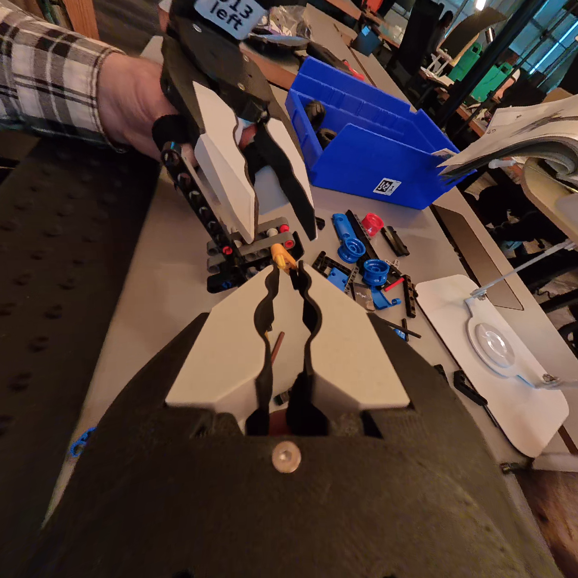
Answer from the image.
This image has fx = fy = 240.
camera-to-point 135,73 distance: 18.0 centimetres.
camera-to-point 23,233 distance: 17.5 centimetres.
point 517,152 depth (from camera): 25.5 centimetres.
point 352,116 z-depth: 49.0 centimetres.
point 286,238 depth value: 14.5 centimetres.
